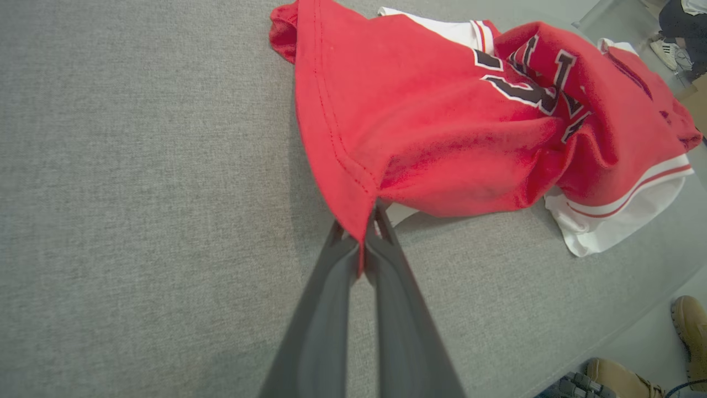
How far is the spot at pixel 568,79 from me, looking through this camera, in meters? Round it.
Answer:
0.21 meters
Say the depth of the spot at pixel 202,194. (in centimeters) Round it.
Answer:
15 centimeters
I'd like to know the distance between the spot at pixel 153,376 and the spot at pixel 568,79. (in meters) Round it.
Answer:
0.33 meters
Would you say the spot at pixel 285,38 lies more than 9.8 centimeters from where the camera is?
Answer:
yes
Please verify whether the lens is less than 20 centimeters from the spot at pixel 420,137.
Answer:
yes
